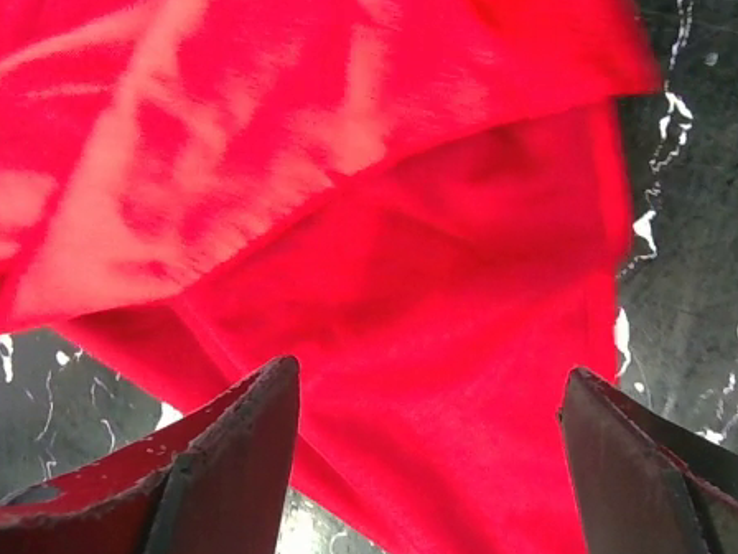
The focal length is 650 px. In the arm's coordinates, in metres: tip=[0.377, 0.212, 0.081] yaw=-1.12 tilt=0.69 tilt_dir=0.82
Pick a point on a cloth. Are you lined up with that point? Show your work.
Cloth: pixel (213, 136)
Where the gripper would land, going straight down: (476, 316)
Error right in the image ≈ -0.080 m
Error up in the image ≈ 0.057 m
Image right, in the arm's axes = (cos(yaw), sin(yaw)) = (cos(-1.12), sin(-1.12)) = (0.436, -0.900)
Image up, in the arm's axes = (-sin(yaw), cos(yaw)) = (0.900, 0.436)
Move = error right · image right + error up · image up = -0.080 · (0.436, -0.900) + 0.057 · (0.900, 0.436) = (0.016, 0.097) m
Target = tip + move = (0.377, 0.212) + (0.016, 0.097) = (0.393, 0.309) m
Length of the move = √(0.016² + 0.097²) = 0.098 m
Lined up (within 0.02 m)? 0.098 ≥ 0.02, so no
